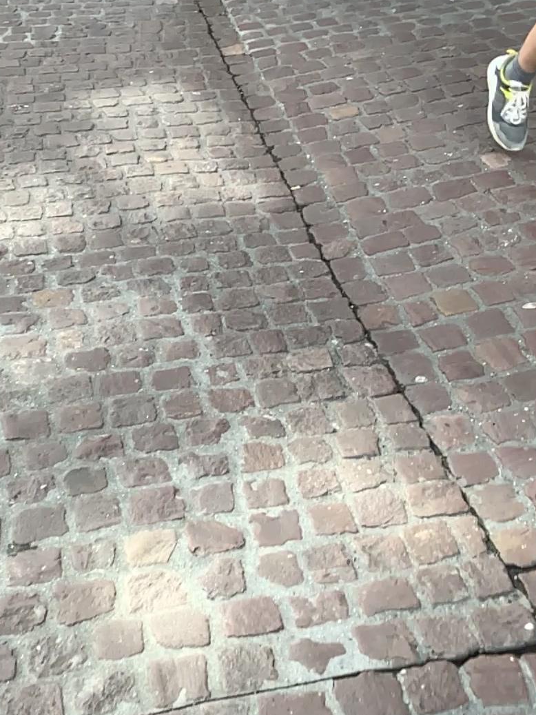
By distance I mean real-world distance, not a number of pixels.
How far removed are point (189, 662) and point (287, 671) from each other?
16cm

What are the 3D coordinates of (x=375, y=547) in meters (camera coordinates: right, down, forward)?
(0.19, 0.34, 2.00)

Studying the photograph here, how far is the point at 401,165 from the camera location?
3.28 metres

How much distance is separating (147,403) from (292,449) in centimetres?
34

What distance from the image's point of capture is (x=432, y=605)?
1888 millimetres

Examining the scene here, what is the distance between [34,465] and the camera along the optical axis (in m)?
2.18

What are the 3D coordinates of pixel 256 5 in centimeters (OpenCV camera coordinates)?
(-5, -150, 469)

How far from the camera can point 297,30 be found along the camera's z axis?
4.36 meters

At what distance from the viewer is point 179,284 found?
9.09 feet

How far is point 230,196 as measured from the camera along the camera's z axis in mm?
3179

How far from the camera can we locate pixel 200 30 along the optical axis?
4.42 meters

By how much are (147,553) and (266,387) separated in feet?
1.82

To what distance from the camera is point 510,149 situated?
327 cm

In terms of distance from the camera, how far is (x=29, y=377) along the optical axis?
2428 mm

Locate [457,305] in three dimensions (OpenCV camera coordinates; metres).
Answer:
(0.45, -0.13, 2.65)
